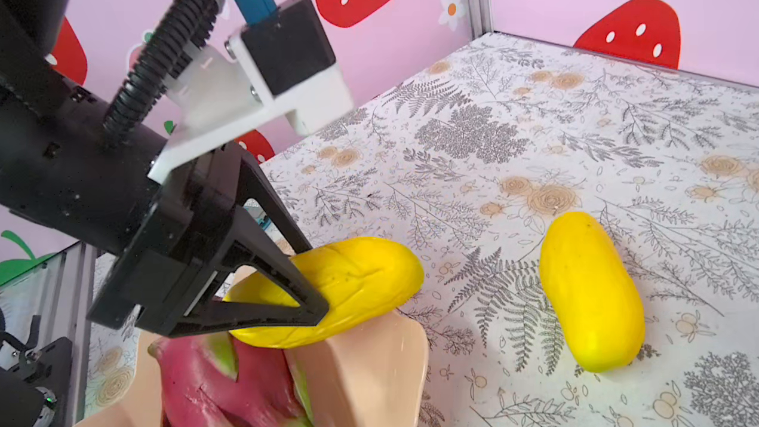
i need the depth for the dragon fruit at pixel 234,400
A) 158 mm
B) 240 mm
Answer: B
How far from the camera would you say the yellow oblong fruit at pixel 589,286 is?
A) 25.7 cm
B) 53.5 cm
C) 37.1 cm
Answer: A
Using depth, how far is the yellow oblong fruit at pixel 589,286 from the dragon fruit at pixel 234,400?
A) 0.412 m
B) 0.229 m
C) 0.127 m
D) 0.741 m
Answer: B
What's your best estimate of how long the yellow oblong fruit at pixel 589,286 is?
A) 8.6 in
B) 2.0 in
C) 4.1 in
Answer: C
